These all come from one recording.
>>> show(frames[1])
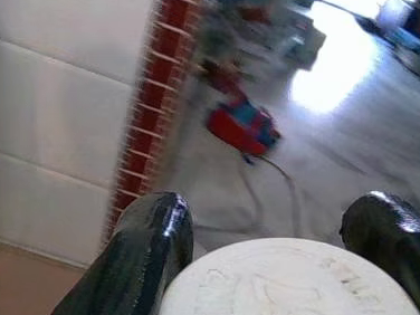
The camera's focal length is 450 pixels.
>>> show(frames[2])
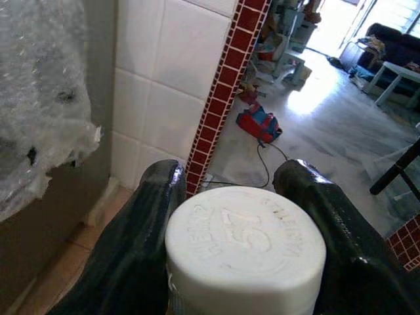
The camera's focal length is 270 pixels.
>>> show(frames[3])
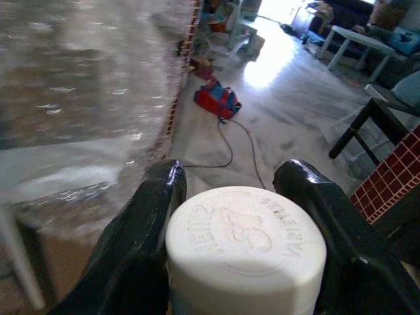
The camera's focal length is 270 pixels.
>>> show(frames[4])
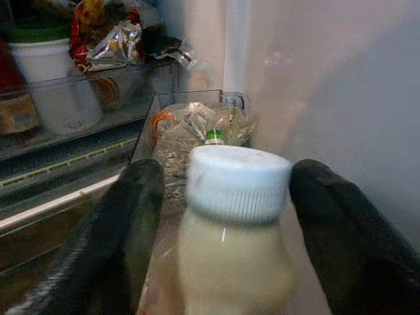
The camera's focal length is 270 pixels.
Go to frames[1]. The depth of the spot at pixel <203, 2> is 27 inches.
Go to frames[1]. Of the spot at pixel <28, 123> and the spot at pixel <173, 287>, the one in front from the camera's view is the spot at pixel <173, 287>.
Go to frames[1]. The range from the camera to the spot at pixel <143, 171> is 33 inches.
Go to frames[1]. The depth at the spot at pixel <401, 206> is 3 inches.
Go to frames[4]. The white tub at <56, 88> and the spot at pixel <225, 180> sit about 17 inches from each other.
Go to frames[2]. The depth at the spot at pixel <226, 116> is 30 inches.
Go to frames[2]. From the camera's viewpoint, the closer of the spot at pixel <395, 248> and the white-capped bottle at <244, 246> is the white-capped bottle at <244, 246>.
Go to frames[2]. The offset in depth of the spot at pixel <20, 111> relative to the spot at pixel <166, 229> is 9 inches.
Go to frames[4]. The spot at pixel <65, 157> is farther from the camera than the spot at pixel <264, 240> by 14 inches.
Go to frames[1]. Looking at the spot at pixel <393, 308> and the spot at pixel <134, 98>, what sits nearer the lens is the spot at pixel <393, 308>.
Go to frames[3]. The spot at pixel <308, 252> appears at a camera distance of 2 inches.
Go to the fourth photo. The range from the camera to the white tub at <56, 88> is 16 inches.
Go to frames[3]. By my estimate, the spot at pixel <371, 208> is 40 inches from the camera.
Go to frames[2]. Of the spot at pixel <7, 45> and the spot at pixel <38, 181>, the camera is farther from the spot at pixel <38, 181>.
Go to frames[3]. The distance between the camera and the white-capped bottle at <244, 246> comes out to 2 inches.
